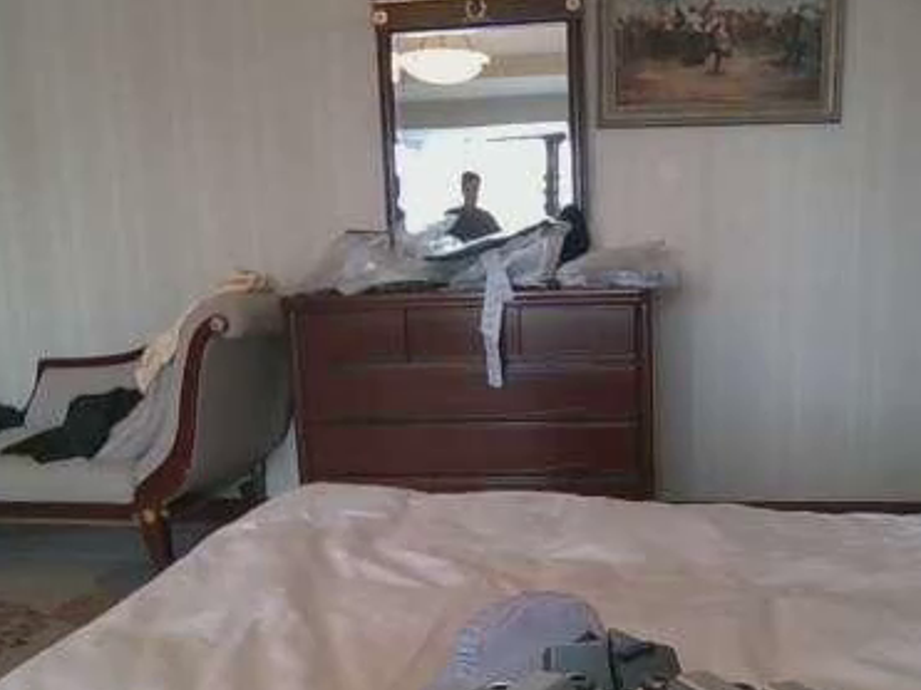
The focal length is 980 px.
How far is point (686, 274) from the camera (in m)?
3.397
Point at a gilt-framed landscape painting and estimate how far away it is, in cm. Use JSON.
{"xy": [718, 18], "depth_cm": 320.3}
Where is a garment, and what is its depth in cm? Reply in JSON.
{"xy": [244, 281], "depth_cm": 302.1}
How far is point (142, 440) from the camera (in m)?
3.035
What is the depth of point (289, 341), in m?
3.148
